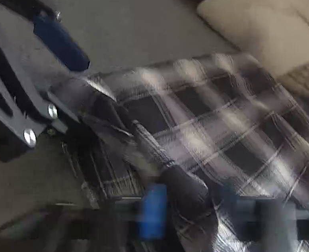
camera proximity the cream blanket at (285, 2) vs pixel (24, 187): Pixel (24, 187).
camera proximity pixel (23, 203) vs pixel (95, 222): Pixel (95, 222).
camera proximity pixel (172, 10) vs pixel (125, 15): Pixel (125, 15).
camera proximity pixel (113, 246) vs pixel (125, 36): Pixel (113, 246).
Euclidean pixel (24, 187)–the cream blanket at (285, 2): 0.39 m.
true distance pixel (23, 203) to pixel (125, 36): 0.18 m.
